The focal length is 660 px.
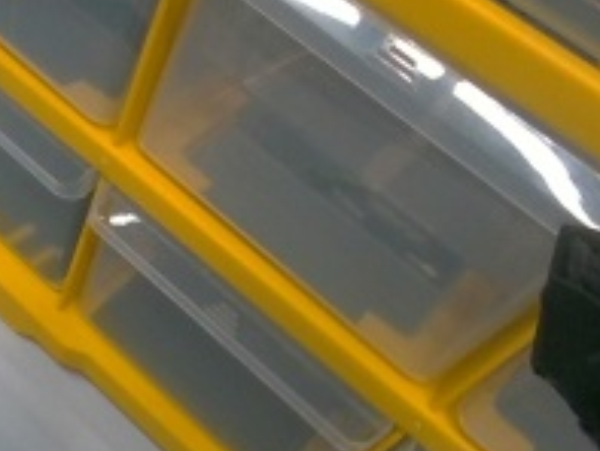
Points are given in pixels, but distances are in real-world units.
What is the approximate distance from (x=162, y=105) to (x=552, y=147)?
104mm

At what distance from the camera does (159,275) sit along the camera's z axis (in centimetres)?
21.0

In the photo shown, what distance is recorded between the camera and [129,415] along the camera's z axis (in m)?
0.274

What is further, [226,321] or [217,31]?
[226,321]

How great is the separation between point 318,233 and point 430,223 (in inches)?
1.27

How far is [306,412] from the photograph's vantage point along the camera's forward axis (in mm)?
204

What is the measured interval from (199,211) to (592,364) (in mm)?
133

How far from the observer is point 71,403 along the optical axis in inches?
10.47

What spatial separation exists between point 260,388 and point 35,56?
0.439ft

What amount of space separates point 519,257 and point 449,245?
1.6 cm

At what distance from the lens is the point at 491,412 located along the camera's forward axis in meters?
0.185

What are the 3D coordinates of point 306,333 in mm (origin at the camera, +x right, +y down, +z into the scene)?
(1, 32, 198)

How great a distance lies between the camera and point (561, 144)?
0.141 meters

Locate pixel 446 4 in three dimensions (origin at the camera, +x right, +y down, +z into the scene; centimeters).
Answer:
(2.9, -4.4, 13.9)

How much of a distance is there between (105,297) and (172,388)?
1.76 inches

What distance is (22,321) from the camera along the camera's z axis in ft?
0.869

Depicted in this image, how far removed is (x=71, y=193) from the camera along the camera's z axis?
0.213m

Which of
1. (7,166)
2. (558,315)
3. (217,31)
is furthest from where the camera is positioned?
(7,166)

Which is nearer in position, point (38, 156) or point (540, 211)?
point (540, 211)

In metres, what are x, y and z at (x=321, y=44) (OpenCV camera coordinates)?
(0.004, -0.040, 0.149)

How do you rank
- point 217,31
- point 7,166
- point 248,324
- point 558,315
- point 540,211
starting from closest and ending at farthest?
1. point 558,315
2. point 540,211
3. point 217,31
4. point 248,324
5. point 7,166

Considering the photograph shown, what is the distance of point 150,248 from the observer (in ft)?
0.688

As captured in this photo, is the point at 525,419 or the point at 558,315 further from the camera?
the point at 525,419
